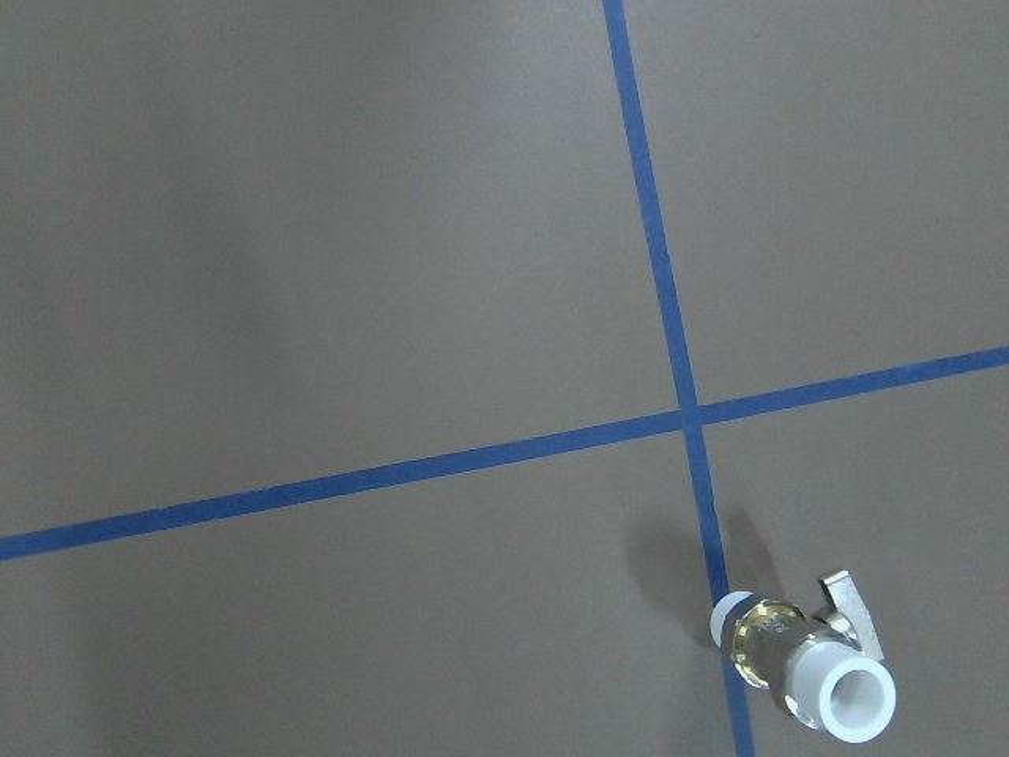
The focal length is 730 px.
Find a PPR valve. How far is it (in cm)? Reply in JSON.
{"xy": [822, 669], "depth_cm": 28.6}
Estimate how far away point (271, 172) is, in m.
0.34
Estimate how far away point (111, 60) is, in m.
0.33
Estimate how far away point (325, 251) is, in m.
0.34
